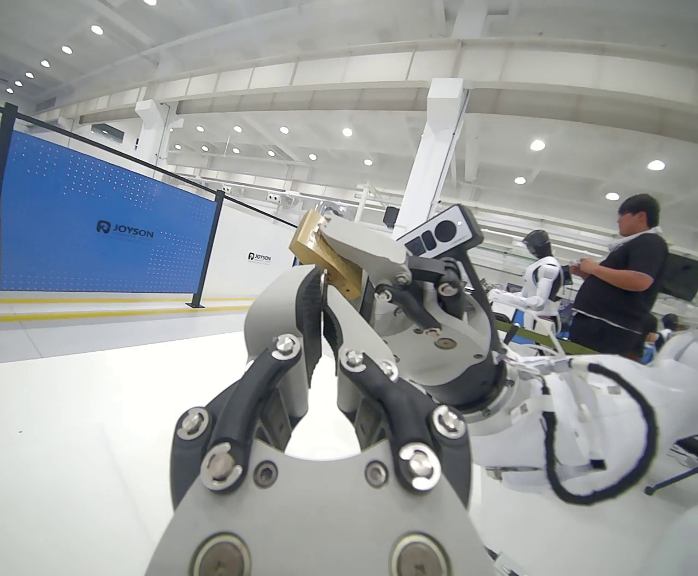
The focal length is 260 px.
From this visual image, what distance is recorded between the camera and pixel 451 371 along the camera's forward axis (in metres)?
0.16

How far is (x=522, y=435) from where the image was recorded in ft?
0.56

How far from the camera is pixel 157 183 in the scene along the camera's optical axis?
195.5 cm

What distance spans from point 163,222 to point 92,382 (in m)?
2.13

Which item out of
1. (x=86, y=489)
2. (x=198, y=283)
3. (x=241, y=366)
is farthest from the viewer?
(x=198, y=283)

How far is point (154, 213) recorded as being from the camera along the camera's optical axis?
78.65 inches

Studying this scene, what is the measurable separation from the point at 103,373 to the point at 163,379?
3.21 inches

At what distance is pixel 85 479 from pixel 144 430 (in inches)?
3.26

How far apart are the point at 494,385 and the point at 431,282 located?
0.10 metres

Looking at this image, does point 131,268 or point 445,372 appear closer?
point 445,372

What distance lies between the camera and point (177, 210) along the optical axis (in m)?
2.15

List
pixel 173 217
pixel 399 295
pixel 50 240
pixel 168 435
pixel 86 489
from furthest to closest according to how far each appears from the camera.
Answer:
pixel 173 217, pixel 50 240, pixel 168 435, pixel 86 489, pixel 399 295

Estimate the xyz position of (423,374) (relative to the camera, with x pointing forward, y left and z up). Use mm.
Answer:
(171, -62, -55)

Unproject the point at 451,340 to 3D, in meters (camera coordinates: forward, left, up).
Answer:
(0.147, -0.069, -0.028)

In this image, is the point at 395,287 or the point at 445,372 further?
the point at 445,372

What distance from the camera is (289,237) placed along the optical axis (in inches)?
140.06

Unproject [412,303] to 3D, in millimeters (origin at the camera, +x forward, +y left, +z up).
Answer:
(134, -43, -6)

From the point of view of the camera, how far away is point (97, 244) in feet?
5.70

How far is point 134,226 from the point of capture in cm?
190.4

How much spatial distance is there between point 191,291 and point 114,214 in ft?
3.07

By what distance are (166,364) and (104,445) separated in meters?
0.19

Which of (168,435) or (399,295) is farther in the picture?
(168,435)

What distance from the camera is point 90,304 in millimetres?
1804
